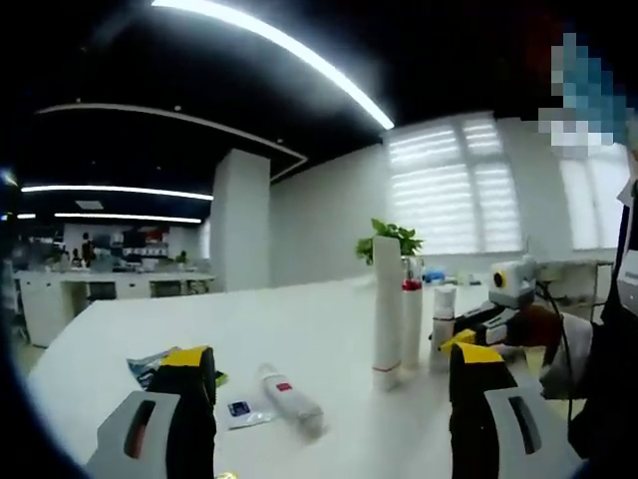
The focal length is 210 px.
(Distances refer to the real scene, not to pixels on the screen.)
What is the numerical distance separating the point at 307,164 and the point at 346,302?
336.6 centimetres

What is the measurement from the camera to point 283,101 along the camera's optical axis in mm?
2059

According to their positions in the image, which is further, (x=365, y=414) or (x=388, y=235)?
(x=388, y=235)

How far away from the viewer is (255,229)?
113.77 inches

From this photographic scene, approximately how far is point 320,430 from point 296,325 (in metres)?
0.361

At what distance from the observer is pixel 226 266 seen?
8.337 feet

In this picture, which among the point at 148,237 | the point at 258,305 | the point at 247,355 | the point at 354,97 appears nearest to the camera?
the point at 247,355

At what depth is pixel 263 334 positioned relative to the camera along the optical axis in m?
0.434

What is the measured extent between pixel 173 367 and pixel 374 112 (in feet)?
8.511

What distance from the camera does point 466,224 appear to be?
79.93 inches

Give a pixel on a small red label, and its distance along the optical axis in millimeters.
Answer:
(285, 387), 192 millimeters

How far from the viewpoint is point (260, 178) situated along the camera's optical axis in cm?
296.9

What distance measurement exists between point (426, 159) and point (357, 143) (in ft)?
3.761

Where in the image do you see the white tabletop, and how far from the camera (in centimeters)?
(299,335), 43.4 centimeters

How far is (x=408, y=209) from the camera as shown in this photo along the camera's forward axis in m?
2.498

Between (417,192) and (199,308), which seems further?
(417,192)

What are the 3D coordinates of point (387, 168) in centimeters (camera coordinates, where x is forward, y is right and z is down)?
(266.5, 79.9, -115.8)

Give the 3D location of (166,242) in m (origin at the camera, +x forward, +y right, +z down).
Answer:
(4.507, -4.403, -0.262)

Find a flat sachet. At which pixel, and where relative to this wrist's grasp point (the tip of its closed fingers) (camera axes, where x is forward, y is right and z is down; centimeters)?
(239, 409), offset (4.9, -9.8, 12.6)

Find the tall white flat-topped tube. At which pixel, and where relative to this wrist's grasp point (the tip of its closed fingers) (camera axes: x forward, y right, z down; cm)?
(387, 304), offset (9.7, 6.6, 0.7)

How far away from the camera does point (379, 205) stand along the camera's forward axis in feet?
8.993
